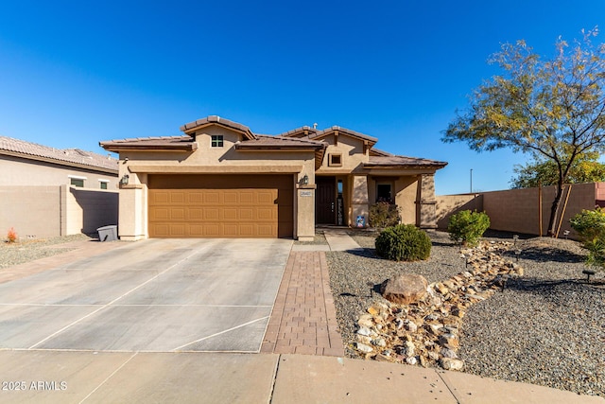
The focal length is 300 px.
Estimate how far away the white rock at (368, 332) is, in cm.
406.1
